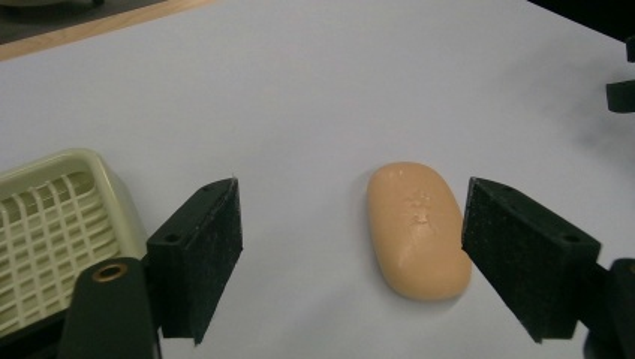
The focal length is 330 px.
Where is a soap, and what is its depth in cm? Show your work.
Pixel: (415, 229)
Opposite edges: (403, 162), (431, 302)
Size in the image = sqrt((431 - 403)^2 + (302 - 162)^2) = 143 px
Real size: about 8.8 cm
Distance from the camera = focal length * real size / size in the image = 330 * 8.8 / 143 = 20.3 cm
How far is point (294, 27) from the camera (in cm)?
35.1
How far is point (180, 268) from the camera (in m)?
0.066
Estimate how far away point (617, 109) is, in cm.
25.1
